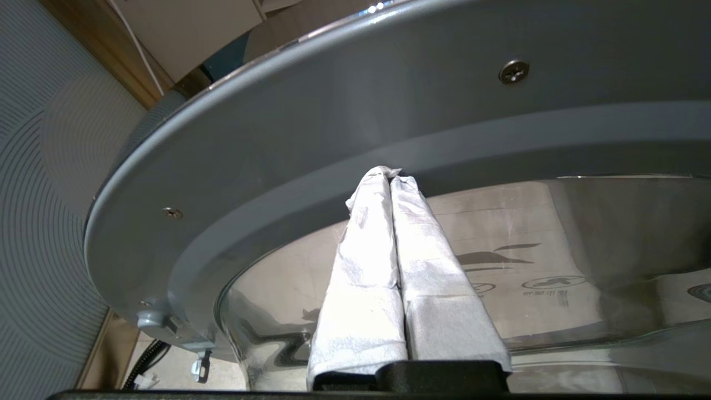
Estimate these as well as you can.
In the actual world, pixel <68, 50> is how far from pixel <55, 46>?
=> roughly 38 mm
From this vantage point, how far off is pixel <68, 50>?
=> 1137 mm.
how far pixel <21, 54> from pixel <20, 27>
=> Estimated: 79 mm.
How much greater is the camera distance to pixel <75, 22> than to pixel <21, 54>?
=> 155 mm, approximately.
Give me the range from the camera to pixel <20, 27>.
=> Pixel <20, 27> sits about 1014 mm away.
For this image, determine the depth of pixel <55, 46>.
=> Estimated at 1101 mm.
